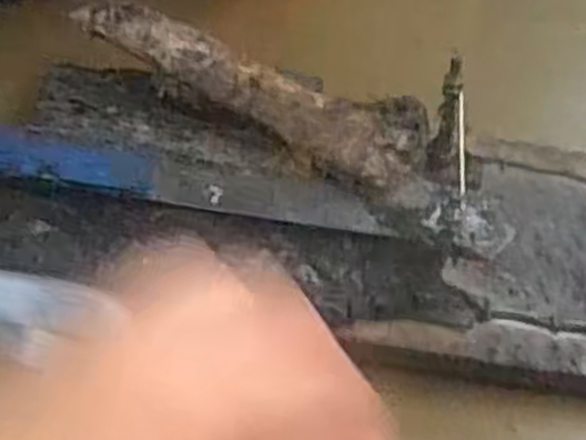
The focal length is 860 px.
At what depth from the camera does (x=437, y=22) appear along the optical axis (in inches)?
24.99

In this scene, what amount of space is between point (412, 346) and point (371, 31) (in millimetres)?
289

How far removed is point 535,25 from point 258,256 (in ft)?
1.088

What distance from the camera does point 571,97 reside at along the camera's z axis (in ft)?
1.912

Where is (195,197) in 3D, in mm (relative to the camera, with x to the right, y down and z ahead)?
(-48, -12, 431)

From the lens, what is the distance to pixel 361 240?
43.2cm

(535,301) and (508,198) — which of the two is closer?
(535,301)

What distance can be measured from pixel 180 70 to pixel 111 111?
0.060 metres

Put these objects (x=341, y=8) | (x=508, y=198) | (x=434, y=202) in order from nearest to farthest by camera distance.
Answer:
1. (x=434, y=202)
2. (x=508, y=198)
3. (x=341, y=8)

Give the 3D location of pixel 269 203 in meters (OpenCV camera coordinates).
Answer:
(-0.011, -0.008, 0.432)

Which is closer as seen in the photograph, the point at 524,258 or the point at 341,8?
the point at 524,258

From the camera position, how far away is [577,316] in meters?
0.422

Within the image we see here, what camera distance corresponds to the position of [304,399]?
196 millimetres

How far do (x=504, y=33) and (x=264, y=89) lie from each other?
25.7 cm

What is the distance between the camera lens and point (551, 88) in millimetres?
589

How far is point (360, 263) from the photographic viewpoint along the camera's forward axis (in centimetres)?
42.4

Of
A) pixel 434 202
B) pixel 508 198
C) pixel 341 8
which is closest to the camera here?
pixel 434 202

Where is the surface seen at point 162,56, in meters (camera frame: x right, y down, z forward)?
(-0.072, -0.091, 0.477)

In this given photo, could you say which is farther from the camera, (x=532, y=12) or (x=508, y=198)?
(x=532, y=12)

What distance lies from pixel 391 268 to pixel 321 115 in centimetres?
8.6

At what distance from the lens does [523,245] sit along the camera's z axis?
44.8 cm

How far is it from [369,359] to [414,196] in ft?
0.264

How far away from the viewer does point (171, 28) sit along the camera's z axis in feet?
1.621
